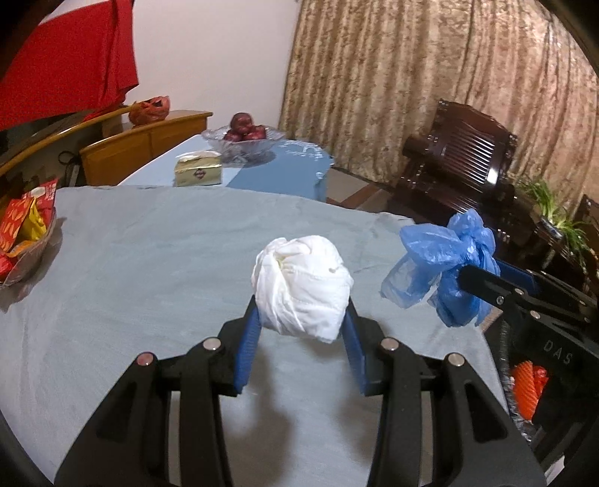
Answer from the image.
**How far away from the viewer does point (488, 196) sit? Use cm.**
126 cm

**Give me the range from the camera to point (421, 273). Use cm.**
13 cm

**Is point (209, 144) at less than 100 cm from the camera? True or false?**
true

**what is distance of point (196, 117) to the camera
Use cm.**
110 cm

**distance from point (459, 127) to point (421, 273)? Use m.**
1.84 m

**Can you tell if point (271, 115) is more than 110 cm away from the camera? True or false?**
true

